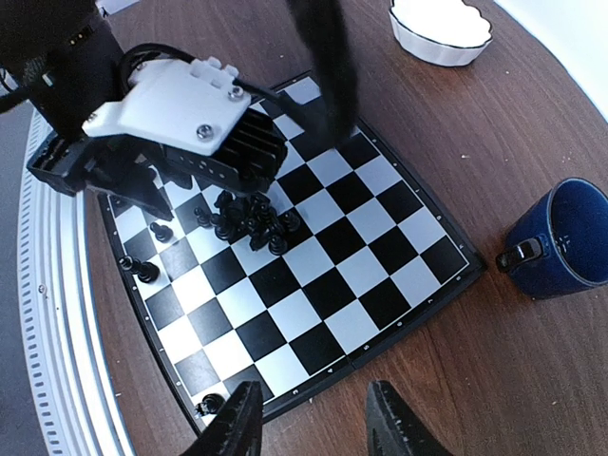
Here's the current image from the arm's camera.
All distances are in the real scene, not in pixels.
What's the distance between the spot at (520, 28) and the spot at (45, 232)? 76.1 centimeters.
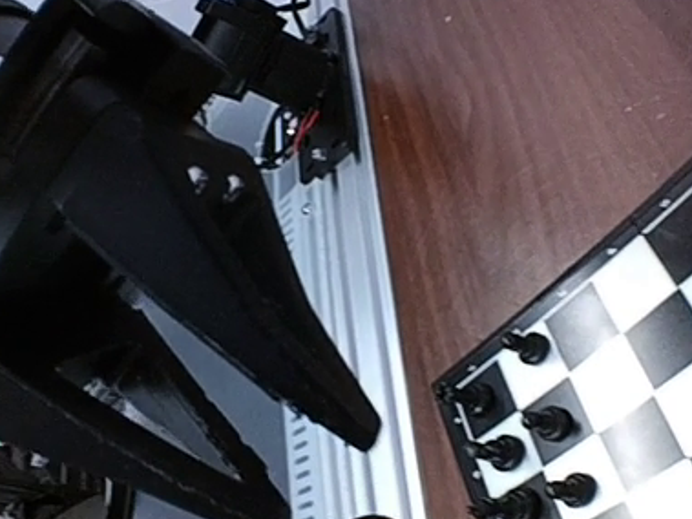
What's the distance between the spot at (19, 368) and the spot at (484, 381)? 23.7 centimeters.
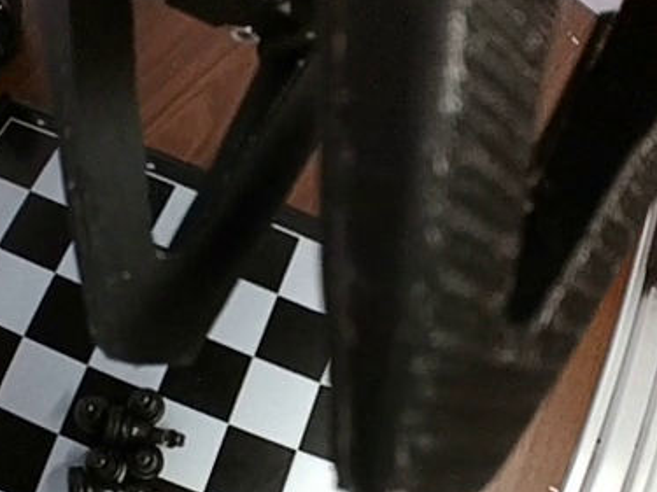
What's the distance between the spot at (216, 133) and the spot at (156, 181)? 5.3 centimeters.
